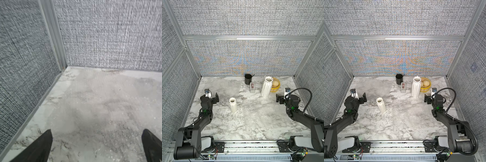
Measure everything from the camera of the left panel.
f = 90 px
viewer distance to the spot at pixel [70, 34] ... 0.45 meters
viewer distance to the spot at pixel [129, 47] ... 0.40 meters
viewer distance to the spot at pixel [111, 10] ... 0.35 meters
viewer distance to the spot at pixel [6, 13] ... 0.31 meters
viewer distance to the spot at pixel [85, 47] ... 0.47 meters
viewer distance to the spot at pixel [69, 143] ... 0.22 meters
